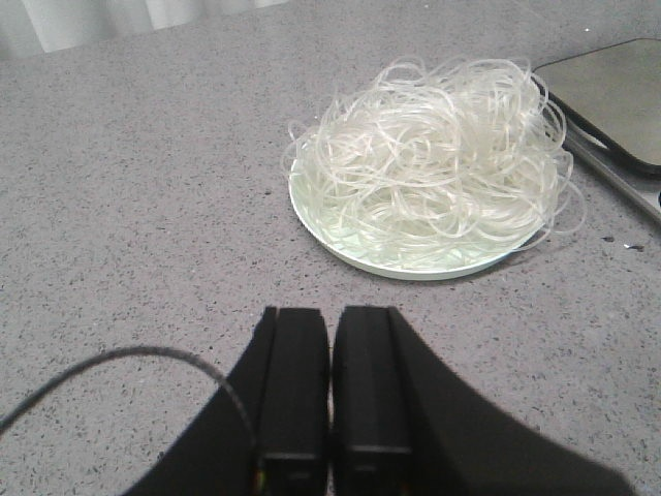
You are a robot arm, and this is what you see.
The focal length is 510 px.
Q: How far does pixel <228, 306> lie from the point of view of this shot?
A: 322 mm
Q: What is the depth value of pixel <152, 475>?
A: 65 mm
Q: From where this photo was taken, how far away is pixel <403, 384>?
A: 88 mm
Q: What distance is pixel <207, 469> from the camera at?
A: 66 mm
